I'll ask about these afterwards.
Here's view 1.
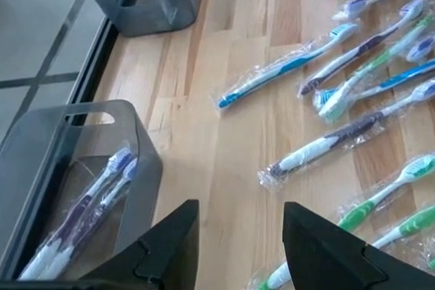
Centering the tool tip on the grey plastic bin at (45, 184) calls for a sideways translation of 20 centimeters to the left.
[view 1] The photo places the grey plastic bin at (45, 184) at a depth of 36 centimeters.
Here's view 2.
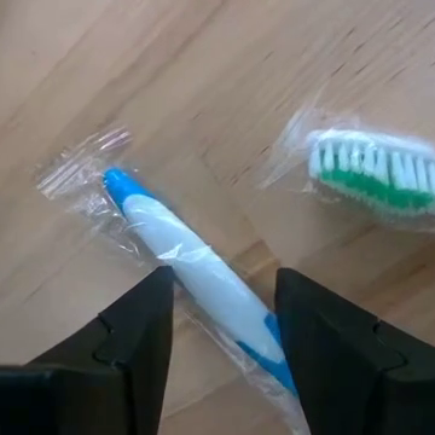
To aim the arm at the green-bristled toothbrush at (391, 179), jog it 4 centimeters to the right and 3 centimeters up.
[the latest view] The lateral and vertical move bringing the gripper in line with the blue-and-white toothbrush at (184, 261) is 1 centimeter to the left and 1 centimeter up.
